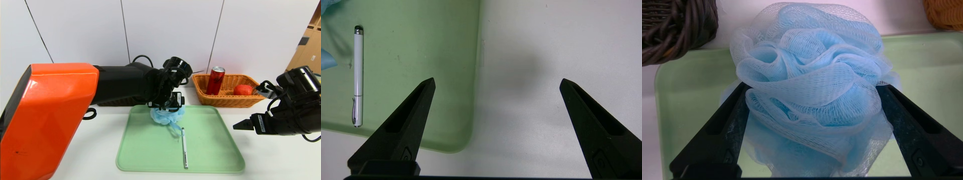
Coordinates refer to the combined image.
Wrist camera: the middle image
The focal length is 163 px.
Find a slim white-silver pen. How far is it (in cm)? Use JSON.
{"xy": [358, 74], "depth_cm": 21.8}
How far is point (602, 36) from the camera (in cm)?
16.8
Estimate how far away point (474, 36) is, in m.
0.189
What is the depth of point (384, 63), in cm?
21.5
